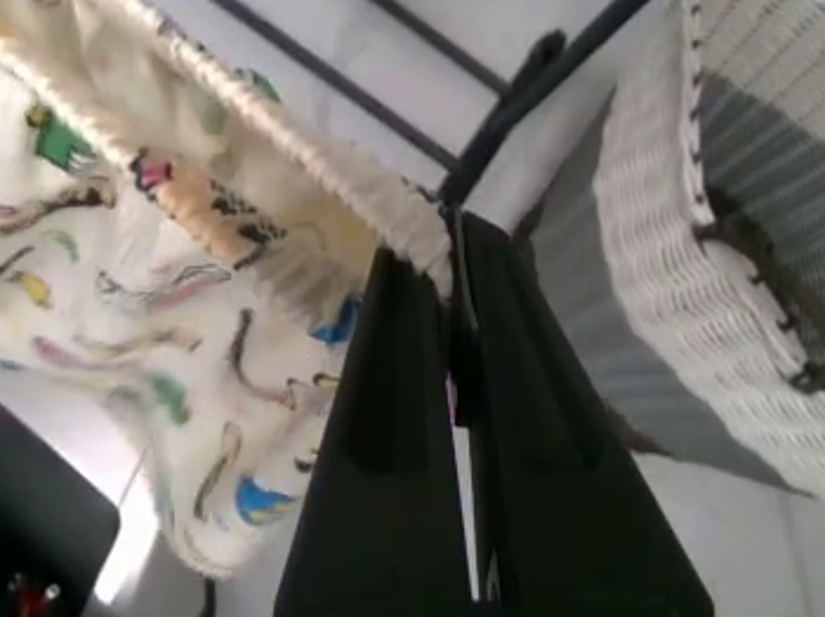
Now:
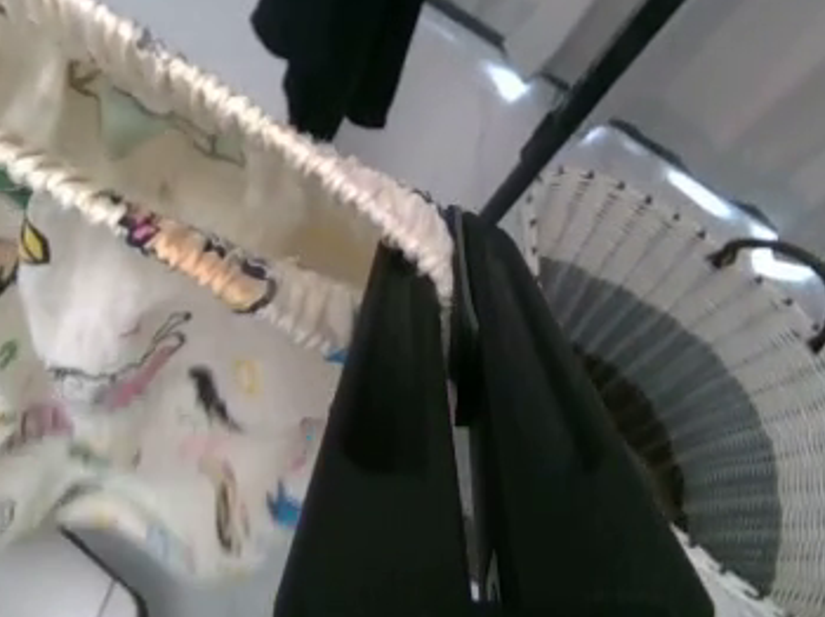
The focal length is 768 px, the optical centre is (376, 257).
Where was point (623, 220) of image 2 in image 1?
[798, 18]
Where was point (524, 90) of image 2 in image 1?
out of view
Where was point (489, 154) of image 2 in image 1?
out of view
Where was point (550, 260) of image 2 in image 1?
[690, 66]
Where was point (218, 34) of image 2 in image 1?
out of view
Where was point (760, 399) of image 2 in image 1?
out of view
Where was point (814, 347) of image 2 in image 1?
out of view
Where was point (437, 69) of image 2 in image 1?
out of view
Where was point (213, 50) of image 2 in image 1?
out of view
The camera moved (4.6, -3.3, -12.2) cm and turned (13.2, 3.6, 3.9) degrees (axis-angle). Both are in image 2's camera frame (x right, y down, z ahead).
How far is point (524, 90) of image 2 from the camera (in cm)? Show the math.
In image 1: out of view, so can't triangulate
Depth by eye: about 148.7 cm
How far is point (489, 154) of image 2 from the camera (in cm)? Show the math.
In image 1: out of view, so can't triangulate
Depth by eye: about 140.4 cm
